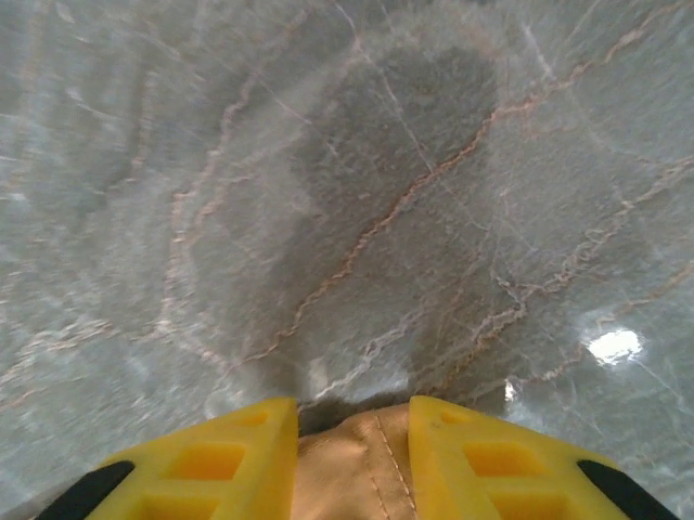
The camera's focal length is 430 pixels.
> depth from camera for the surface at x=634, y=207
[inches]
About 3.1 inches from the camera.
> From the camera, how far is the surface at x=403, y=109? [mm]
About 77 millimeters from the camera.
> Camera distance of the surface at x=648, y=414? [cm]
Around 9.0 centimeters.
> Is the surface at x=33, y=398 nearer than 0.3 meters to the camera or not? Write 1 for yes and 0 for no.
1
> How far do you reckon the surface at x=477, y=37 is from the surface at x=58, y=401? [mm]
About 129 millimeters, straight-line.
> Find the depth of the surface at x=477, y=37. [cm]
Close to 7.2 centimeters.
